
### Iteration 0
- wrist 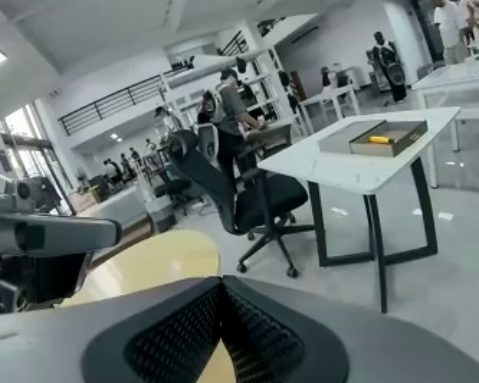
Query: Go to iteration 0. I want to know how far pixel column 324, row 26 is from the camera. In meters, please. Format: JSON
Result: {"estimate_m": 4.99}

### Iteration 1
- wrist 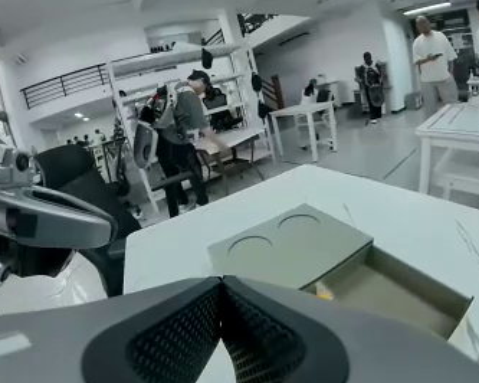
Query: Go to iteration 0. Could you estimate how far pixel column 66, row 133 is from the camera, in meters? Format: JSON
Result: {"estimate_m": 6.02}

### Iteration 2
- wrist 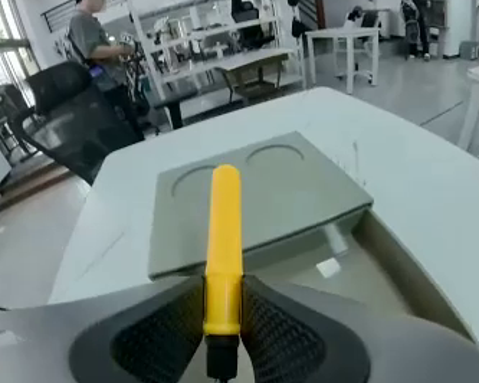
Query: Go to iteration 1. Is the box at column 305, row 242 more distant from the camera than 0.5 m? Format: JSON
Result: {"estimate": false}
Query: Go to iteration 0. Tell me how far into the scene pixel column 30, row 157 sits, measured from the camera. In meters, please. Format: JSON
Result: {"estimate_m": 4.42}

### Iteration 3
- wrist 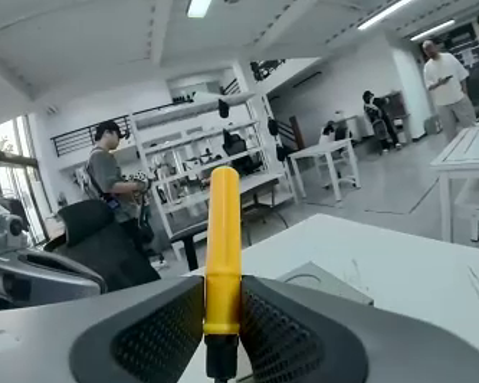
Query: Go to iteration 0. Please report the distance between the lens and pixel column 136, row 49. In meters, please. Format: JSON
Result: {"estimate_m": 2.88}
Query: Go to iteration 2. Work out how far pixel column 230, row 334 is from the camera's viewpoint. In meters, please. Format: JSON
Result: {"estimate_m": 0.10}
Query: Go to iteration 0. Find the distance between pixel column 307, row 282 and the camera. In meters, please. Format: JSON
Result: {"estimate_m": 1.22}
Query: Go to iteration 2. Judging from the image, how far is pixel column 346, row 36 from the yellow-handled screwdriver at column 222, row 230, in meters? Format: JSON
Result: {"estimate_m": 2.85}
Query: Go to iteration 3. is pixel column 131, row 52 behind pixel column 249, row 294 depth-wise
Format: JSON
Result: {"estimate": true}
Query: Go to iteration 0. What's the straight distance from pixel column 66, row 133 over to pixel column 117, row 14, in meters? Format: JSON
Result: {"estimate_m": 5.89}
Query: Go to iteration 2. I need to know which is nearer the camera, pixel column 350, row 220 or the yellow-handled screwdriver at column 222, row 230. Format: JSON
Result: {"estimate": "yellow-handled screwdriver at column 222, row 230"}
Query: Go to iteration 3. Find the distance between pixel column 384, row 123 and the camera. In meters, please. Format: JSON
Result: {"estimate_m": 4.42}
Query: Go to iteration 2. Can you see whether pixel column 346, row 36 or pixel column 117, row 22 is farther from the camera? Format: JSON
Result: {"estimate": "pixel column 117, row 22"}
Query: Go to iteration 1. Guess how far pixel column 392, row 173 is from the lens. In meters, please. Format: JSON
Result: {"estimate_m": 2.10}
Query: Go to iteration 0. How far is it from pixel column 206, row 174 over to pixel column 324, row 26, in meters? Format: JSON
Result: {"estimate_m": 6.38}
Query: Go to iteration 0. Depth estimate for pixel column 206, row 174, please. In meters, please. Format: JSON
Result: {"estimate_m": 1.38}
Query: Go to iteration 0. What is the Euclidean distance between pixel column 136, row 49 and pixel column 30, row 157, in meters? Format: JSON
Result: {"estimate_m": 4.55}
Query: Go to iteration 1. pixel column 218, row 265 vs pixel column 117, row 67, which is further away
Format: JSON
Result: {"estimate": "pixel column 117, row 67"}
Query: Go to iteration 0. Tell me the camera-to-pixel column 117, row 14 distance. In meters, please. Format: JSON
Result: {"estimate_m": 2.07}
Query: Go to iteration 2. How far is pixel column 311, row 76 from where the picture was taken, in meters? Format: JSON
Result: {"estimate_m": 3.02}
